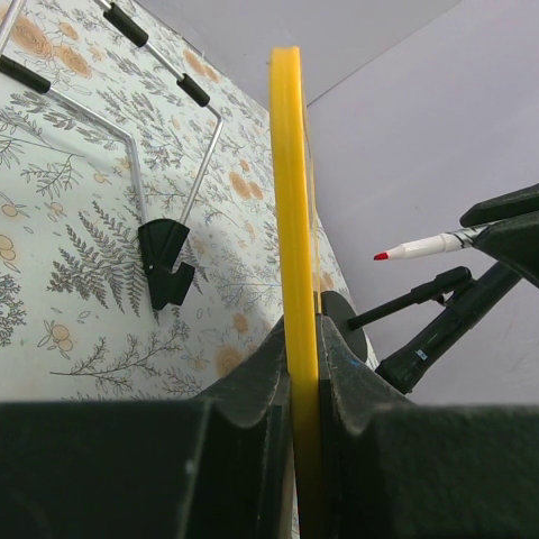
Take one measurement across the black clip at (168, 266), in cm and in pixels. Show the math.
Physical size ≈ 7.0 cm
Edge pixels: (161, 219), (175, 305)
Size in the image = √((175 − 161)² + (305 − 219)²) = 87 px
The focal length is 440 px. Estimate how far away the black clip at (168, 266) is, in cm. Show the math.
Distance from the camera = focal length × physical size / size in the image = 440 × 7.0 / 87 = 35.4 cm
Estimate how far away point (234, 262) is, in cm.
45.8
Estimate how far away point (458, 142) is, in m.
0.73
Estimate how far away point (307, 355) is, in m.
0.09
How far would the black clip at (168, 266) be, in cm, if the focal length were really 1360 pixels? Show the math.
Distance from the camera = focal length × physical size / size in the image = 1360 × 7.0 / 87 = 109.4 cm
